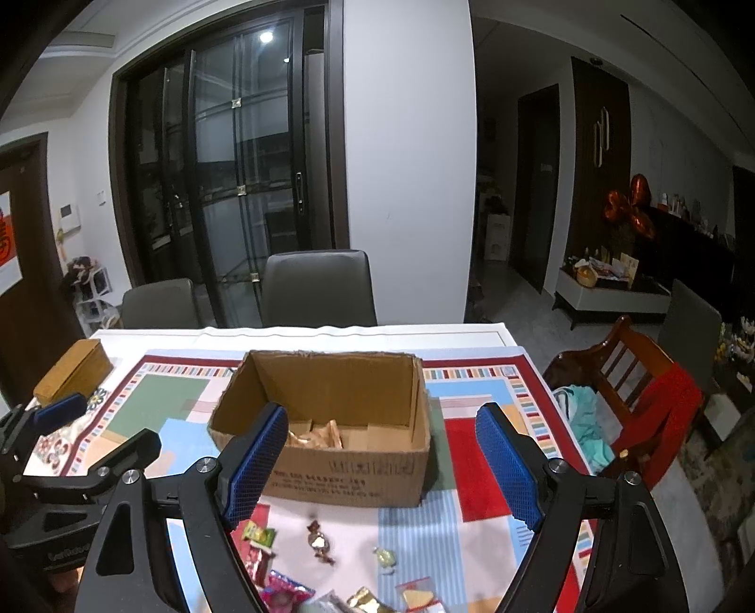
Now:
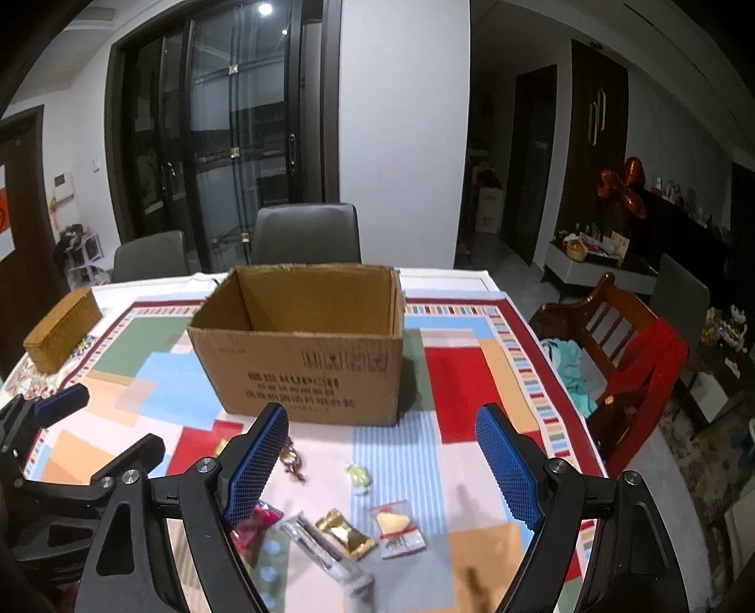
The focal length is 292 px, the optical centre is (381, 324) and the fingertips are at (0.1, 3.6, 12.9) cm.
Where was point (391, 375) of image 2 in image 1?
[417, 476]
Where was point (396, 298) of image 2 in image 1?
[418, 388]
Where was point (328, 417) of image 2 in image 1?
[353, 502]
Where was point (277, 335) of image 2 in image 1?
[303, 447]
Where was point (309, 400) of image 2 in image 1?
[335, 492]
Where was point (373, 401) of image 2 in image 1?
[398, 493]
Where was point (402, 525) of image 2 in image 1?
[426, 600]
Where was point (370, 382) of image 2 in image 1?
[396, 481]
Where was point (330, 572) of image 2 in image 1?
out of view
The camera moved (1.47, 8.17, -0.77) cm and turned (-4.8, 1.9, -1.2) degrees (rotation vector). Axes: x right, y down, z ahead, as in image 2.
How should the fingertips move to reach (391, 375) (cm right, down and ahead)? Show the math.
Same point in image 1: (417, 476)
Lens distortion: too large to triangulate
Depth ~ 28.5 cm
Right of the camera = (x - centre x) * depth / focal length = (391 - 381) * 28.5 / 292 = 1.0 cm
Down from the camera = (y - centre y) * depth / focal length = (375 - 324) * 28.5 / 292 = 5.0 cm
Offset = (right, down, depth) - fingertips = (1.0, 5.0, 28.5) - (0.1, 3.6, 12.9) = (0.9, 1.4, 15.6) cm
Would closing now pinch that exact spot? no
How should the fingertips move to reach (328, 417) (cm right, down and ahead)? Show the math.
Same point in image 1: (353, 502)
Lens distortion: too large to triangulate
Depth ~ 33.7 cm
Right of the camera ~ -6.5 cm
Down from the camera ~ 11.2 cm
Offset = (right, down, depth) - fingertips = (-6.5, 11.2, 33.7) - (0.1, 3.6, 12.9) = (-6.6, 7.6, 20.8) cm
Would closing now pinch that exact spot? no
